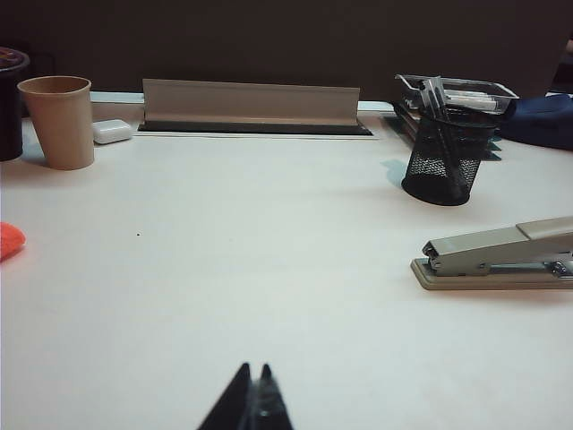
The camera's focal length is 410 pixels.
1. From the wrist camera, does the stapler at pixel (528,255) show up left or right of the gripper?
Right, as far as I can tell.
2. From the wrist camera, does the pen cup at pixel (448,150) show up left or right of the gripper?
Right, as far as I can tell.
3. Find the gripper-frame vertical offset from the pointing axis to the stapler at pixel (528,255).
Shift 4.7 in down.
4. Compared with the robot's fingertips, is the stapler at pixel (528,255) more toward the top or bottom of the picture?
The stapler at pixel (528,255) is nearer the top of the picture than the robot's fingertips.
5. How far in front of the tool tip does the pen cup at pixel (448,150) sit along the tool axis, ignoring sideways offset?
Still 14.9 in.
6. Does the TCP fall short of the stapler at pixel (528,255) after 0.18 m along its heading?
Yes.
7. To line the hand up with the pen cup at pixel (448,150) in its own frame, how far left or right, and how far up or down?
You'd move 7.1 in right and 3.1 in down.
